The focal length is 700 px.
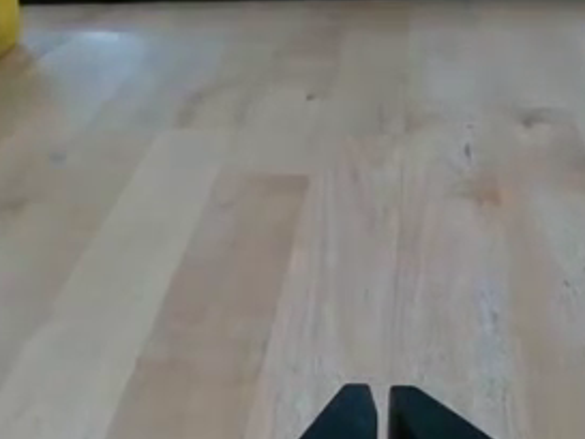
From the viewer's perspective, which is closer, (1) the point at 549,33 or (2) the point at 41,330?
(2) the point at 41,330

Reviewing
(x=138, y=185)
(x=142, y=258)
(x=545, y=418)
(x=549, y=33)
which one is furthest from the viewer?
(x=549, y=33)

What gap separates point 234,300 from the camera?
11.11 inches

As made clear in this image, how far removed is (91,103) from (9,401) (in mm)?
250

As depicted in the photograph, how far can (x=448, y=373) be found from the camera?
0.789 ft

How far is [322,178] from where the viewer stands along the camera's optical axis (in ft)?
1.169

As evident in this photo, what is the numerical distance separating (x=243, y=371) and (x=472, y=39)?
1.107ft

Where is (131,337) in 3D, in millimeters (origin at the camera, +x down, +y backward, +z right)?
(46, -268, -62)

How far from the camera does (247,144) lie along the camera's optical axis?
391mm

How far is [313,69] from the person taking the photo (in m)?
0.472

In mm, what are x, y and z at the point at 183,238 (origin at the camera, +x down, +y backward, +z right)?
(9, -322, -50)

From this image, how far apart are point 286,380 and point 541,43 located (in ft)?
1.115

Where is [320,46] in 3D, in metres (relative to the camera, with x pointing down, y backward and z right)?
(-0.121, -0.504, 0.020)

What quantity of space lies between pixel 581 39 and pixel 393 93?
15.2cm

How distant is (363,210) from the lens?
0.329m

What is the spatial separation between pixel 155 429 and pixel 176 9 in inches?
17.33

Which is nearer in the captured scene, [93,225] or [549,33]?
[93,225]

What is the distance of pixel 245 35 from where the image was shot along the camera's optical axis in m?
0.531

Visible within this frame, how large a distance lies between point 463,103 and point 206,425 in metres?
0.264

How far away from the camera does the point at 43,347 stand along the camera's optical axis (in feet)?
0.877

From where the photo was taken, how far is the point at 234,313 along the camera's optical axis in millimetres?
276

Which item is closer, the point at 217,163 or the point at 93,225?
the point at 93,225

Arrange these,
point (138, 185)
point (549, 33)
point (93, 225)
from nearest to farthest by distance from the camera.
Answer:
point (93, 225) < point (138, 185) < point (549, 33)
